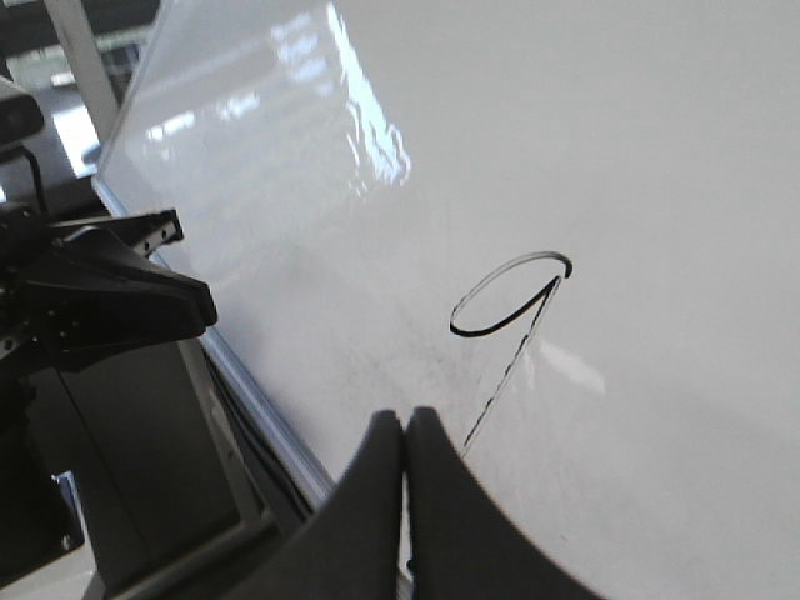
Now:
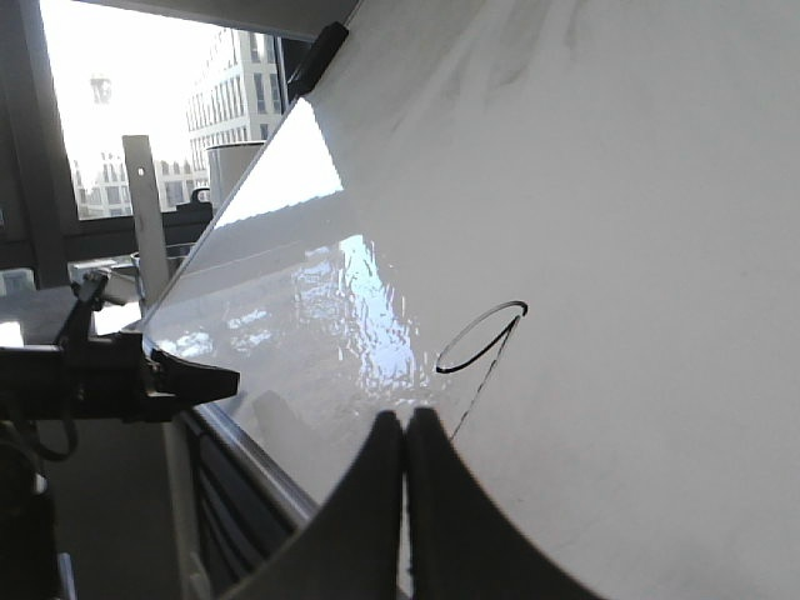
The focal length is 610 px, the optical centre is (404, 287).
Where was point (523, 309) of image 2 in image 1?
[565, 267]
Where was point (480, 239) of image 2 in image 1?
[503, 146]
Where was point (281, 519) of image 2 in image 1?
[283, 473]
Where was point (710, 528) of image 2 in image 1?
out of view
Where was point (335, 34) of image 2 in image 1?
out of view
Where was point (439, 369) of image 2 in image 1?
[454, 328]
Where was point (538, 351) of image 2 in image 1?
[586, 336]
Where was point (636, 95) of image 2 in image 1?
out of view
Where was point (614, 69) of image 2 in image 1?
out of view
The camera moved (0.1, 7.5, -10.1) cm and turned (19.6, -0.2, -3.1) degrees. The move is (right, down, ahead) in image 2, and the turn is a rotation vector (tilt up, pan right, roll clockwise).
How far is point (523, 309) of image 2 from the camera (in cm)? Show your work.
Match in image 1: (565, 267)
Lens distortion: small
With the camera's turn undone = (565, 267) rotated by (-19.6, 0.2, 3.1) degrees = (571, 491)
Disparity in y = 491 - 309 = 182 px
Pixels from centre = 491 - 287 = 204 px
Depth = (focal length × move down - pixels from centre × move ahead) / disparity = (610 × 7.5 - 204 × (-10.1)) / 182 = (4575 - (-2060.4)) / 182 = 6635.4 / 182 = 36.5 cm
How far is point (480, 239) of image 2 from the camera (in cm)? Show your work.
Match in image 1: (503, 146)
Lens distortion: small
With the camera's turn undone = (503, 146) rotated by (-19.6, 0.2, 3.1) degrees = (505, 363)
Disparity in y = 363 - 239 = 124 px
Pixels from centre = 363 - 287 = 76 px
Depth = (focal length × move down - pixels from centre × move ahead) / disparity = (610 × 7.5 - 76 × (-10.1)) / 124 = (4575 - (-767.6)) / 124 = 5342.6 / 124 = 43.1 cm
